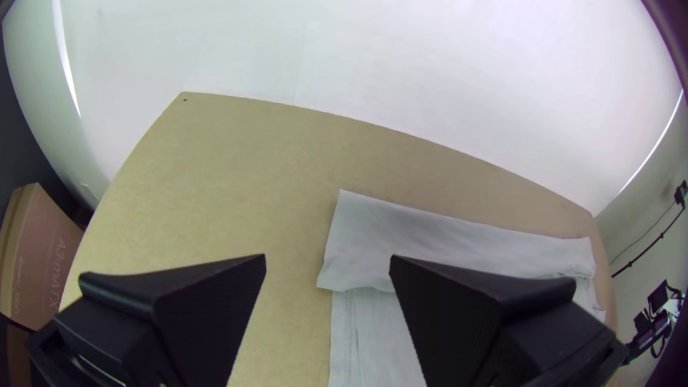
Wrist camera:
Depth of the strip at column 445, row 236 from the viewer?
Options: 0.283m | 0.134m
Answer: 0.283m
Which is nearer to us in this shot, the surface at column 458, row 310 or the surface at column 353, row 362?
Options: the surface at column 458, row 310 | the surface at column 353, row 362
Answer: the surface at column 458, row 310
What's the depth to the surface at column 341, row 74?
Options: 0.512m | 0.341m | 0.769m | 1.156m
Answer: 0.341m
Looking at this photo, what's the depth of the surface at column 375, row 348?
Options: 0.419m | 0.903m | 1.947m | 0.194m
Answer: 0.194m
